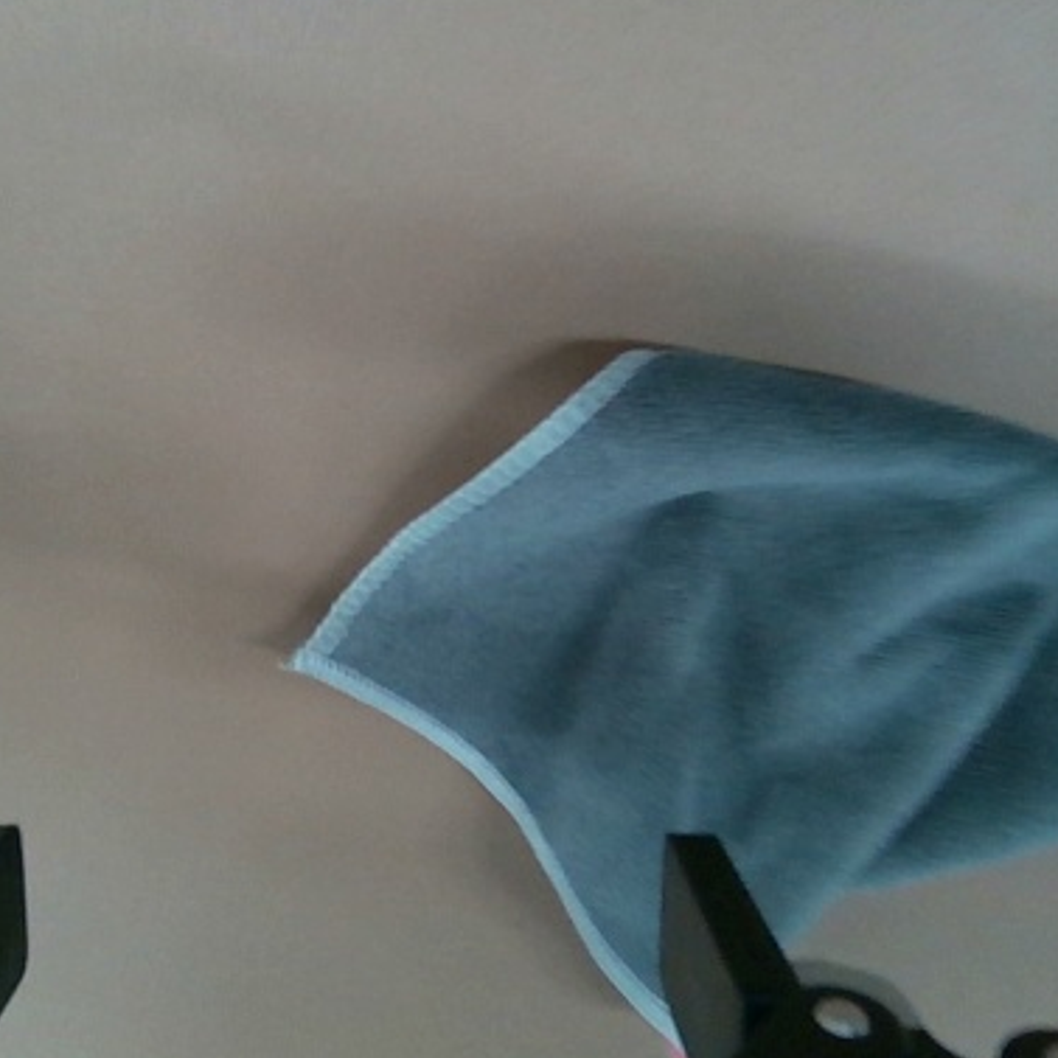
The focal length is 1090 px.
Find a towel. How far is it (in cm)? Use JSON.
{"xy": [865, 638], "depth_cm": 27.1}
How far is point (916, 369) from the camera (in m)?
0.26
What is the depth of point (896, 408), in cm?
25.0
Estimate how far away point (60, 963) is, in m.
0.32
